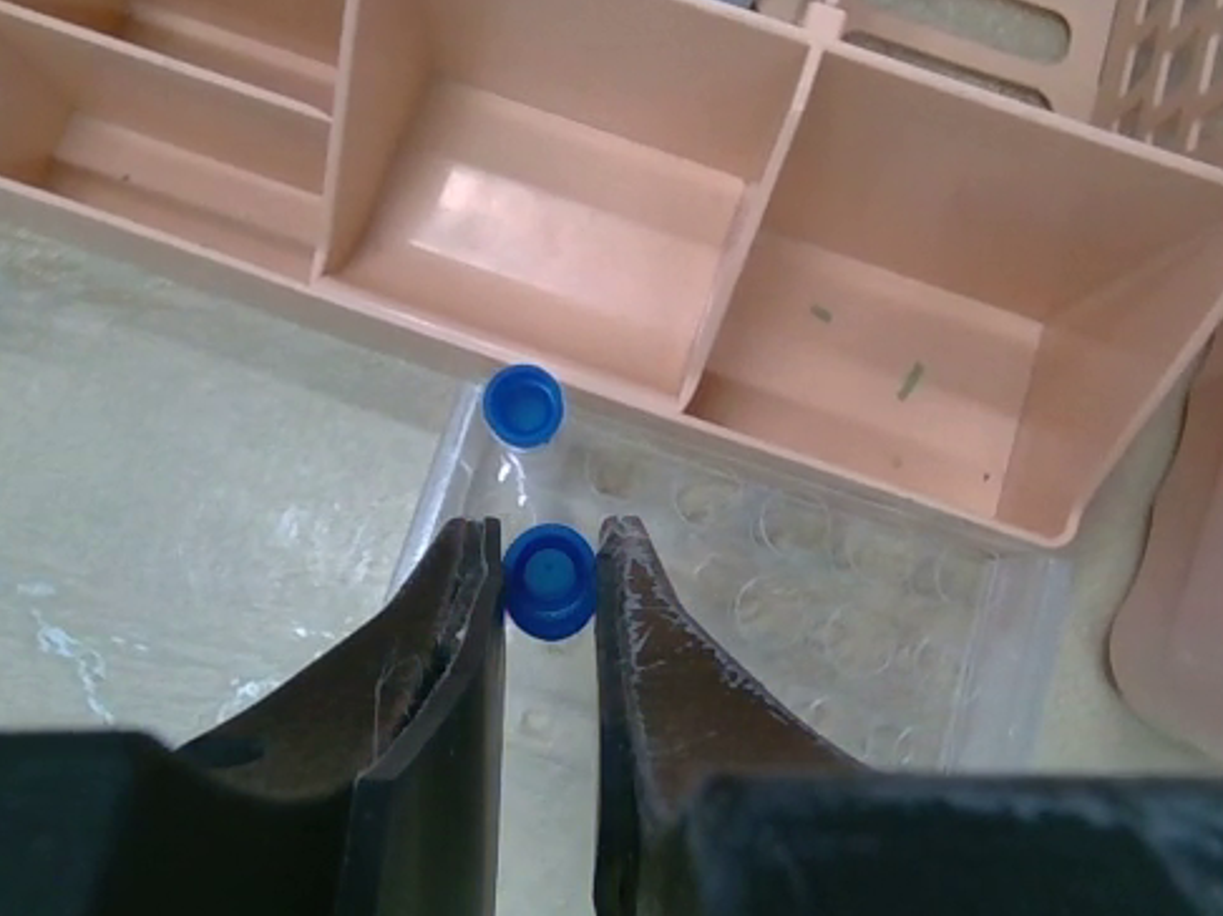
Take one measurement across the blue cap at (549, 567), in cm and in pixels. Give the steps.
True size: about 1.4 cm
Edge pixels: (549, 524), (549, 640)
Size in the image = 640 - 524 = 116 px
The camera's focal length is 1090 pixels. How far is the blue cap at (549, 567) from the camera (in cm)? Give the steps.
Distance from the camera = focal length * true size / size in the image = 1090 * 1.4 / 116 = 13.2 cm
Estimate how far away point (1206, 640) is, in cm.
19.8
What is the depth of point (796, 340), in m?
0.263
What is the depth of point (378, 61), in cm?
20.9
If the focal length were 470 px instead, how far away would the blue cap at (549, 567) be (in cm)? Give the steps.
Distance from the camera = focal length * true size / size in the image = 470 * 1.4 / 116 = 5.7 cm
